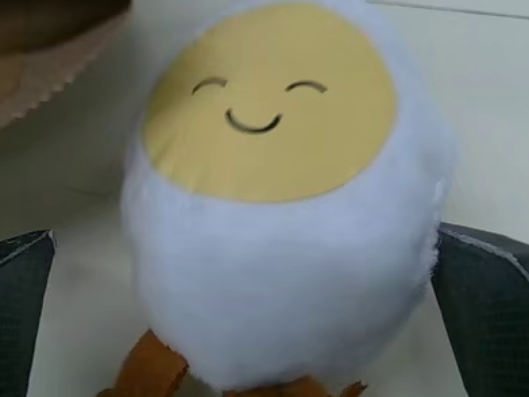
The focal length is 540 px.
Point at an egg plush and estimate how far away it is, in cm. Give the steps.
Pixel: (280, 189)
Opposite edges: (130, 238), (429, 272)
Size in the image = √((429 - 130)² + (272 - 238)²) = 301 px
True size ≈ 5.3 cm
Depth = focal length × true size / size in the image = 540 × 5.3 / 301 = 9.5 cm
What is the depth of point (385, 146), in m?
0.099
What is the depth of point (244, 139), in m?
0.095
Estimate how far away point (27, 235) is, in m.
0.100
